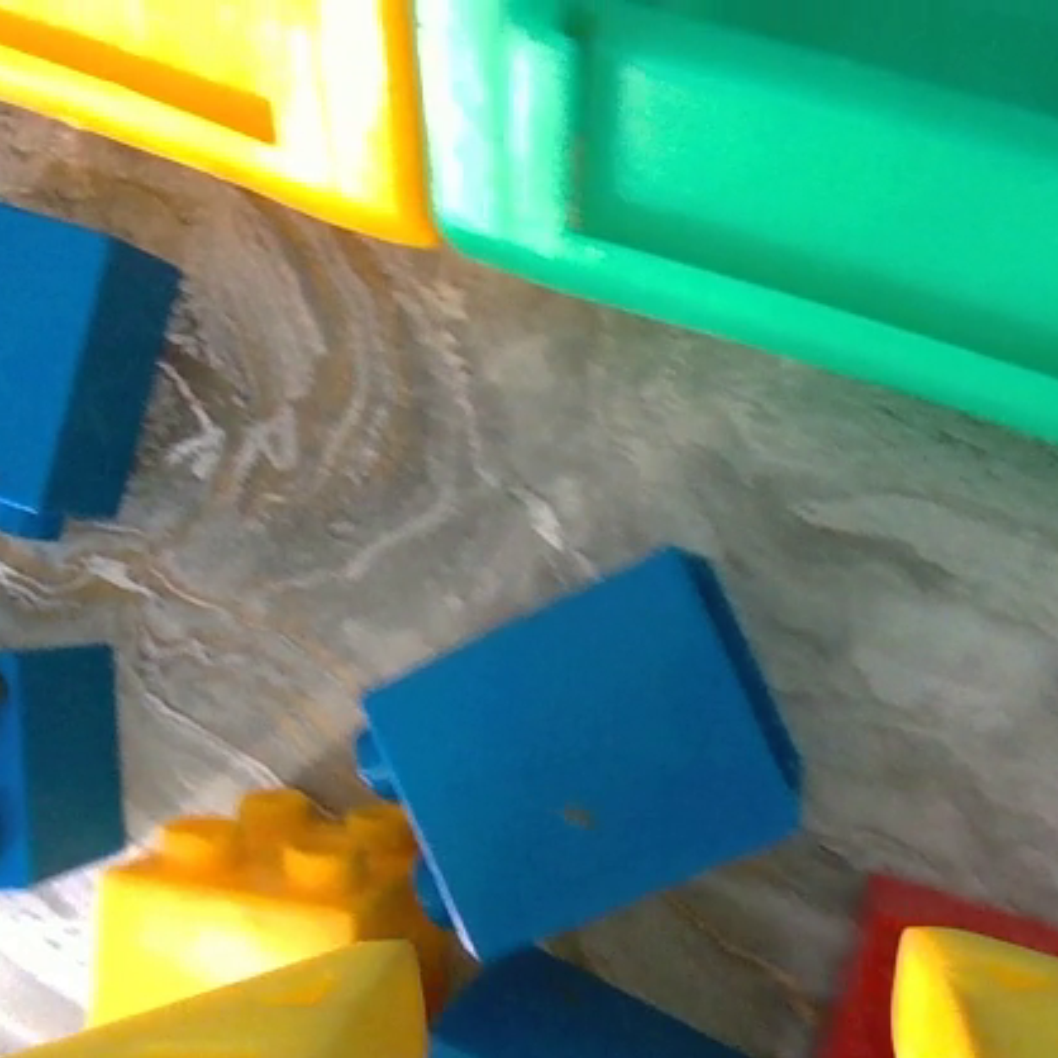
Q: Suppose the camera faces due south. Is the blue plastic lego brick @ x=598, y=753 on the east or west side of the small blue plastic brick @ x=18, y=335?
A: West.
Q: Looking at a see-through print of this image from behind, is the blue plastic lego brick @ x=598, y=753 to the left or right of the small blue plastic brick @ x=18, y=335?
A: Left.
